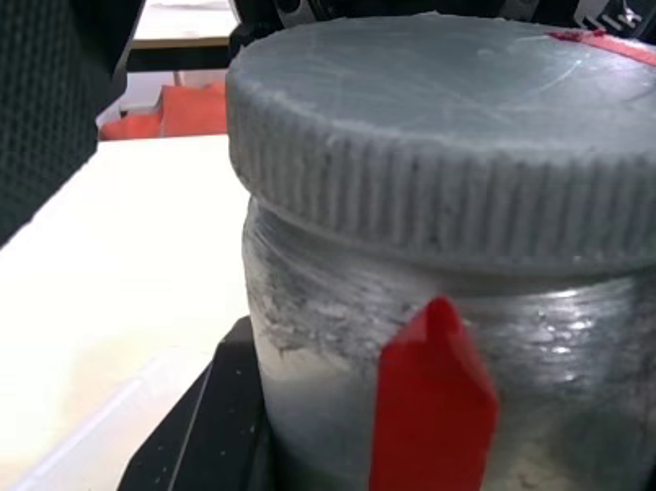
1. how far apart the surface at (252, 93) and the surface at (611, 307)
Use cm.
About 3.6 centimeters apart.
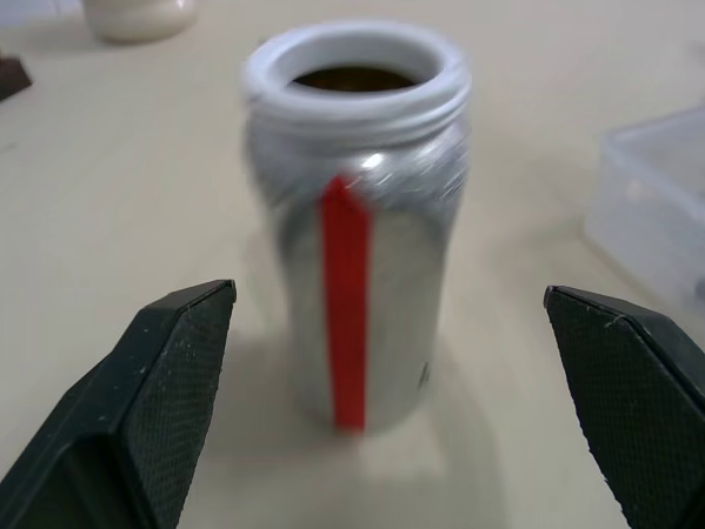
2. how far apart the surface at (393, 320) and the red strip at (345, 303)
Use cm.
About 1.5 centimeters apart.
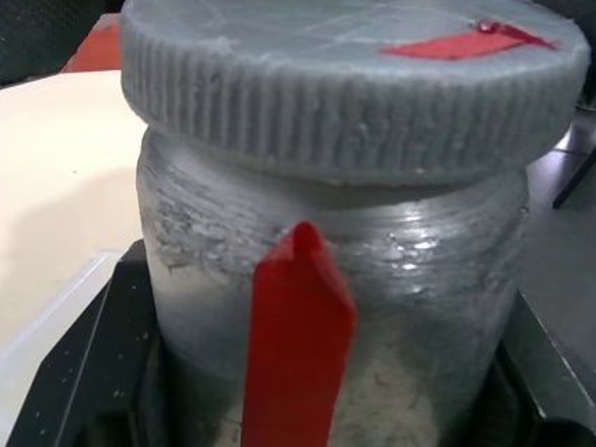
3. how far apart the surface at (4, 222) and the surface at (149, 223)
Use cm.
About 36.0 centimeters apart.
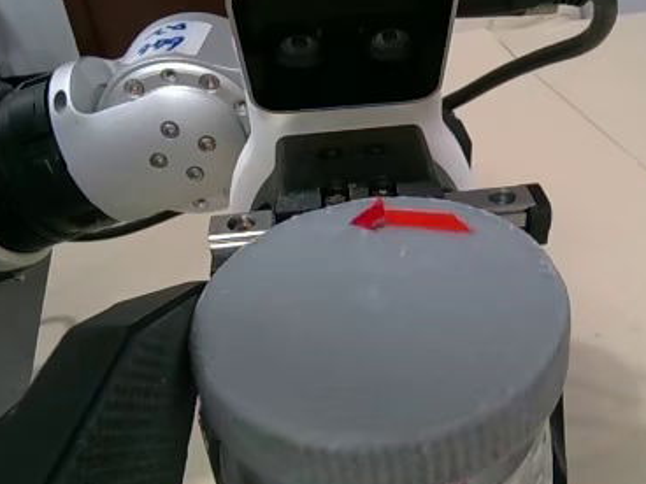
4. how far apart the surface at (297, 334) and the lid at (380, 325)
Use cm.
About 1.0 centimeters apart.
